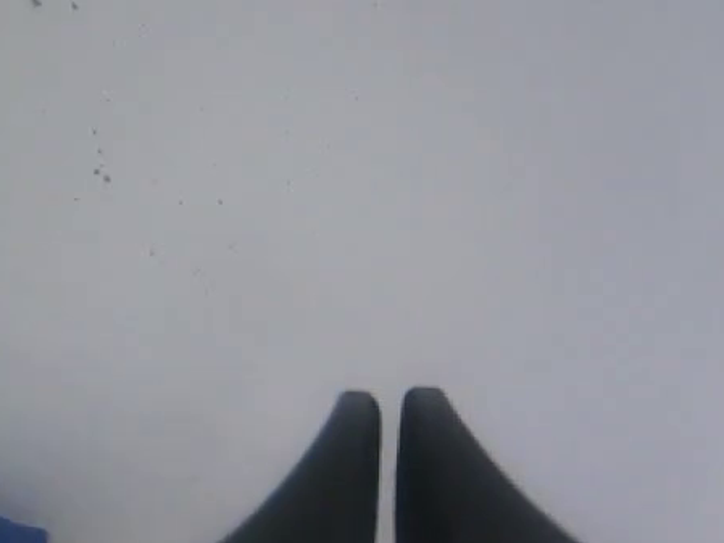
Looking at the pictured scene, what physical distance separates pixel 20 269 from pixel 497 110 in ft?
1.45

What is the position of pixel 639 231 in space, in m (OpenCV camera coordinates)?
(0.287, -0.042, 0.814)

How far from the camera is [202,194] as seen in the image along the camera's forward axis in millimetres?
694

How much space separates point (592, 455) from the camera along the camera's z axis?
87.1 cm

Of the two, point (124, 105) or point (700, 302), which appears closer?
point (124, 105)

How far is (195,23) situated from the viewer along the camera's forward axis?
2.163 ft

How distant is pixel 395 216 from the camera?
749 millimetres

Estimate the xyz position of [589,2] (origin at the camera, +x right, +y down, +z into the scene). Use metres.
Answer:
(0.214, -0.253, 0.743)

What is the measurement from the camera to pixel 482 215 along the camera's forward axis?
0.77 meters

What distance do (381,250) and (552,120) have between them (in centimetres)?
21.0

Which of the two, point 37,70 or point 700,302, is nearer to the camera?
point 37,70

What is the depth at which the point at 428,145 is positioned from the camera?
2.431 feet

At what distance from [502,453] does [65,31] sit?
1.894 ft

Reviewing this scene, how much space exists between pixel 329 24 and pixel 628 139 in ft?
1.05

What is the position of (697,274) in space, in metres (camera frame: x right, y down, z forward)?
(0.361, 0.003, 0.845)

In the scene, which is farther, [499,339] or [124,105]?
[499,339]

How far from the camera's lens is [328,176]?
0.72m

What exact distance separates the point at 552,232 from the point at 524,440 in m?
0.23

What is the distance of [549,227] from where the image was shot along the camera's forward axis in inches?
31.08

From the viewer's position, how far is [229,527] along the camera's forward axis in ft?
2.57

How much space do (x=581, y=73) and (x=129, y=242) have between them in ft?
1.47
